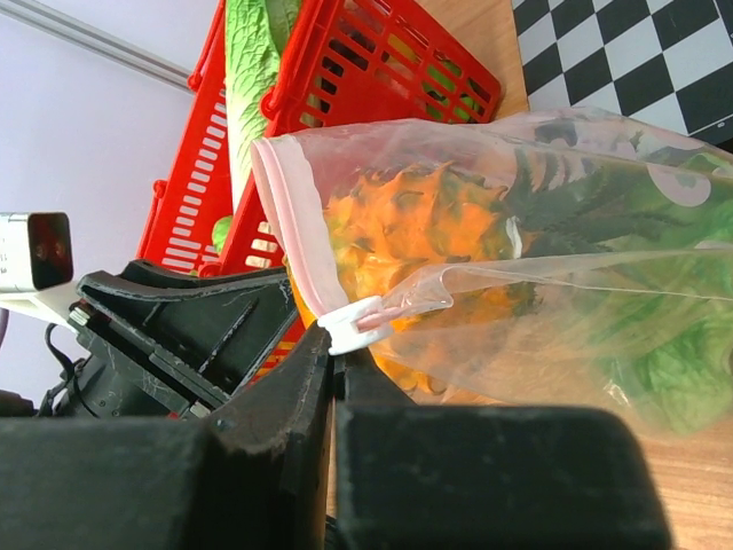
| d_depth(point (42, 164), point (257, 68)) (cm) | 41.2 |
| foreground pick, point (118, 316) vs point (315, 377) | point (315, 377) |
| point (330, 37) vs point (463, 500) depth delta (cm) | 34.2 |
